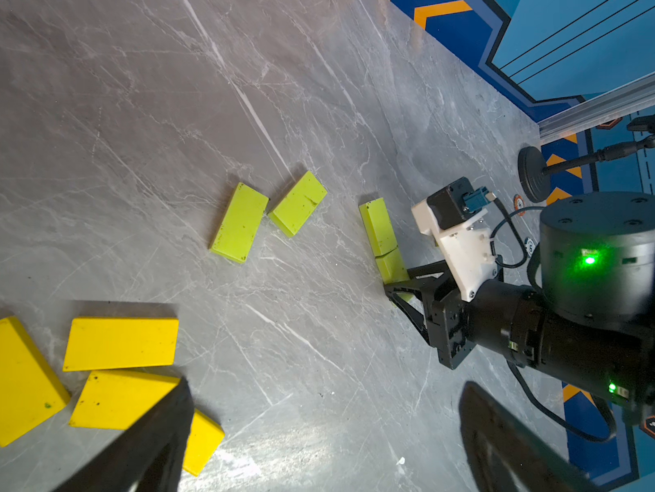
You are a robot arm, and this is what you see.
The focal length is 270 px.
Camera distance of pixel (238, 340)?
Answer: About 237 millimeters from the camera.
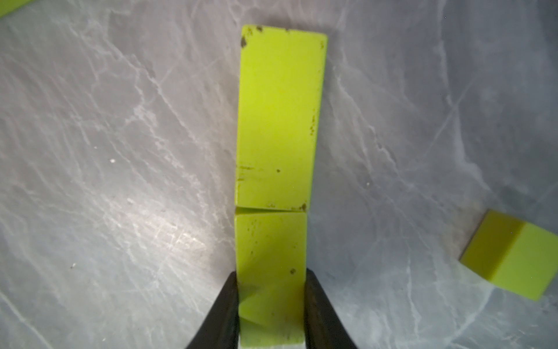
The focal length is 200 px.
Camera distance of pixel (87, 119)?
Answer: About 82 millimeters from the camera.
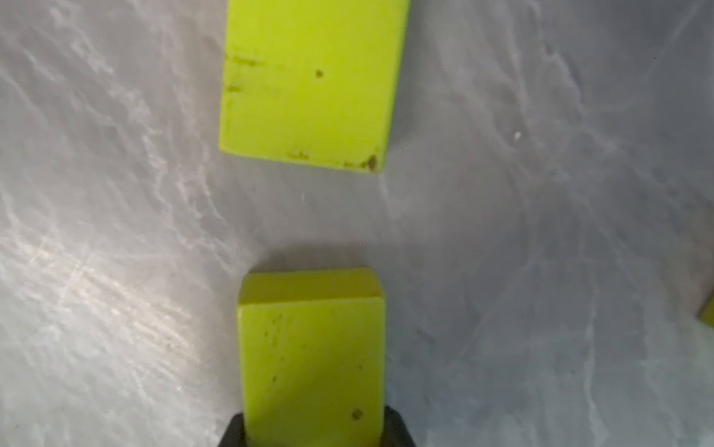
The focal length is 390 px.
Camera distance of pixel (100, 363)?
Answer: About 89 millimeters from the camera.
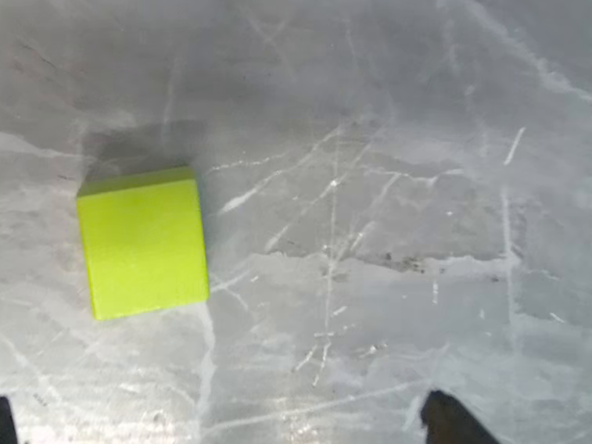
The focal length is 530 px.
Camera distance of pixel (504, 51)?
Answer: About 162 millimeters from the camera.
